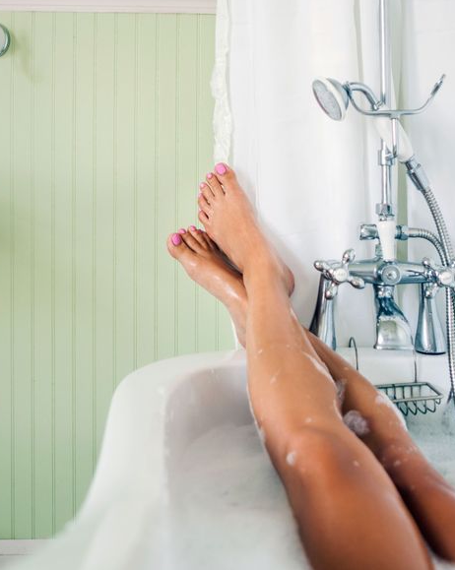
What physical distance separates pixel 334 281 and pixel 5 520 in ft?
3.51

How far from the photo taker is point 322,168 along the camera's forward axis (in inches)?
44.7

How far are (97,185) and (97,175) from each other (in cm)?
3

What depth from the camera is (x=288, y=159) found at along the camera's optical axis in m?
1.12

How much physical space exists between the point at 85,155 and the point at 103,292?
370 mm

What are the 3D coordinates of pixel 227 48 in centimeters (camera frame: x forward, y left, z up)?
(112, 0, 53)

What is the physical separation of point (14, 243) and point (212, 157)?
1.87ft

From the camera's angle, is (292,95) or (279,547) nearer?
(279,547)

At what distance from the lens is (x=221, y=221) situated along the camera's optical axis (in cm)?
114

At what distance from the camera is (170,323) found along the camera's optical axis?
1405 mm

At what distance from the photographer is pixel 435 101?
1155mm

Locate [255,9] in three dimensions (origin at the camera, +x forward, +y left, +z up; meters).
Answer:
(1.09, -0.06, 0.60)

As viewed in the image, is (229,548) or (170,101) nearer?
(229,548)

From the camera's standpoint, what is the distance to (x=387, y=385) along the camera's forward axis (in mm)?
996

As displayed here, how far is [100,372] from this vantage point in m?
1.39

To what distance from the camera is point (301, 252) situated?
3.69 ft

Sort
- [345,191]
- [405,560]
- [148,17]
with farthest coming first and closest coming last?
[148,17], [345,191], [405,560]

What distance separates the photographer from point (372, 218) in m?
1.15

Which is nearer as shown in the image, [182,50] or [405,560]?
[405,560]

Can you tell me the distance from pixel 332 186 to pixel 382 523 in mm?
773

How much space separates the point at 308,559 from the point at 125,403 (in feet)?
0.92

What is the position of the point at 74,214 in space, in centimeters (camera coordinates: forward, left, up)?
(137, 41, 19)

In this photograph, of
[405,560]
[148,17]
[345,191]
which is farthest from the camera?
[148,17]
